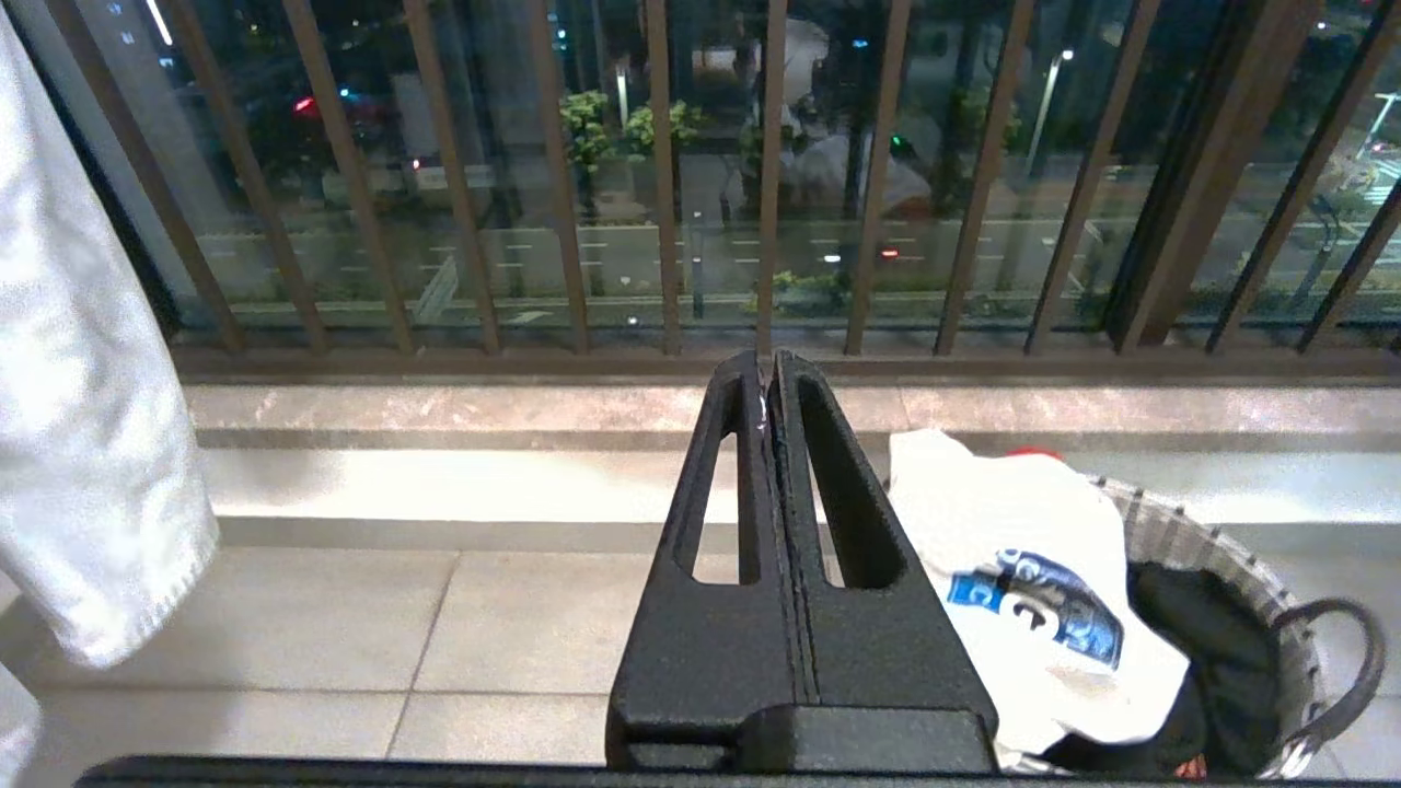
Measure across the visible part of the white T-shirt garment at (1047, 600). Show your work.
True span ≈ 26.8 cm
Endpoints: (987, 457), (1106, 742)
Apparent span = sqrt((1106 - 987)^2 + (742 - 457)^2) = 309 px
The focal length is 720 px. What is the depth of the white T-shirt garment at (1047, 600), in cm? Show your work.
Distance = focal length * true span / apparent span = 720 * 26.8 / 309 = 62.4 cm
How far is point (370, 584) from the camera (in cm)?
109.6
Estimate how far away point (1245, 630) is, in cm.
64.9
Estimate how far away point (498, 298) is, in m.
0.998
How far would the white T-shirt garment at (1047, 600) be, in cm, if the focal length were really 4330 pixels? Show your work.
Distance = focal length * true span / apparent span = 4330 * 26.8 / 309 = 375.5 cm
